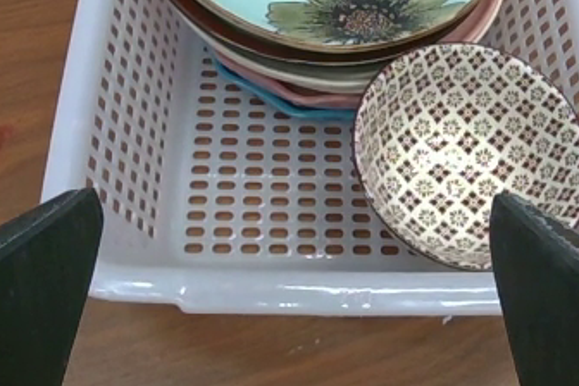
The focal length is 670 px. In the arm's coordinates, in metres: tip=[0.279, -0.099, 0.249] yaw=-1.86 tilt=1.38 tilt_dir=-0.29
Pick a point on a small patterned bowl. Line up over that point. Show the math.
Small patterned bowl: pixel (459, 123)
Where the gripper would land: (289, 375)
Gap right in the image ≈ 0.090 m
Gap up in the image ≈ 0.123 m
Image right, in the arm's axes = (cos(yaw), sin(yaw)) = (cos(-1.86), sin(-1.86)) = (-0.285, -0.958)
Image up, in the arm's axes = (-sin(yaw), cos(yaw)) = (0.958, -0.285)
Move = gap right * image right + gap up * image up = 0.090 * (-0.285, -0.958) + 0.123 * (0.958, -0.285) = (0.092, -0.121) m
New position = tip + move = (0.279, -0.099) + (0.092, -0.121) = (0.371, -0.220) m
Length of the move = sqrt(0.092^2 + (-0.121)^2) = 0.152 m
Lined up before the move (within 0.02 m)? 0.152 >= 0.02, so no
